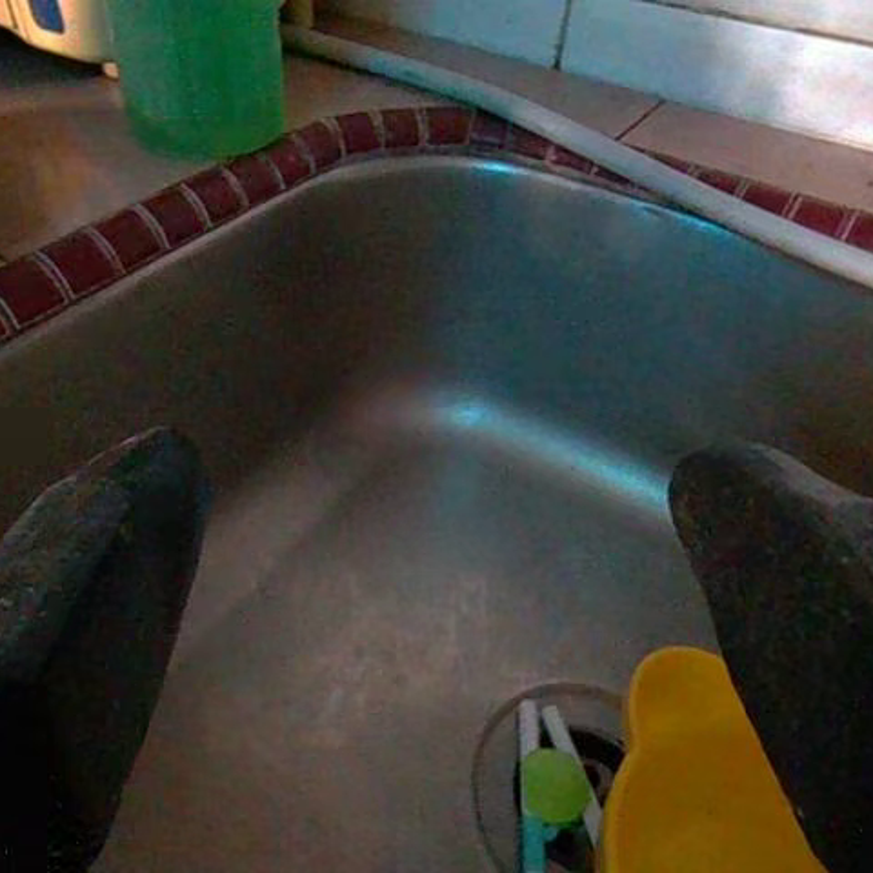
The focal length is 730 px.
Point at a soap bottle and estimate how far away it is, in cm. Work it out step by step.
Location: (200, 62)
Opposite edges: (122, 79), (280, 79)
Size in the image = 280 - 122 = 158 px
Actual size ≈ 5.7 cm
Depth = focal length × actual size / size in the image = 730 × 5.7 / 158 = 26.3 cm
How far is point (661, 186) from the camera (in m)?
0.275
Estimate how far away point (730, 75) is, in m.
0.323
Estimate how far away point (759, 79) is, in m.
0.318
